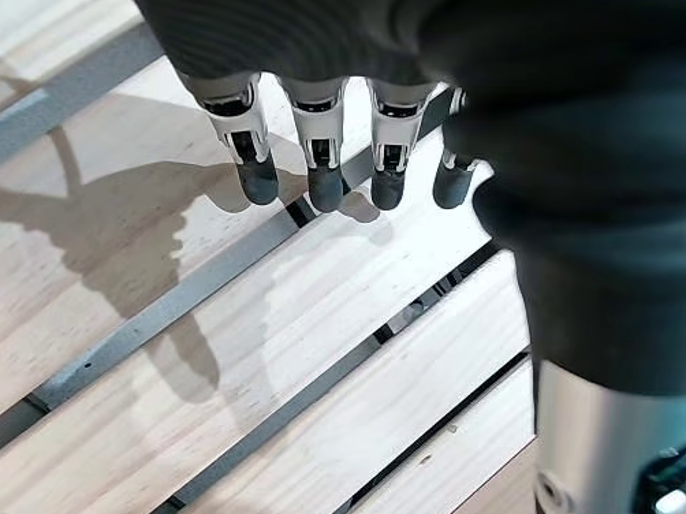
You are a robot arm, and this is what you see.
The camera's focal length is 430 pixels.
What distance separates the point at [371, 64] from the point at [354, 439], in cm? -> 18cm
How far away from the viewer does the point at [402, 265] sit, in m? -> 0.20m
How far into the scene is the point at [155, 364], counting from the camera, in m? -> 0.18m
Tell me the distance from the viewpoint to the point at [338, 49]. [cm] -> 7cm
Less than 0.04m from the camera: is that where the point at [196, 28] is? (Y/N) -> N
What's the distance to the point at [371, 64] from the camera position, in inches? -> 3in
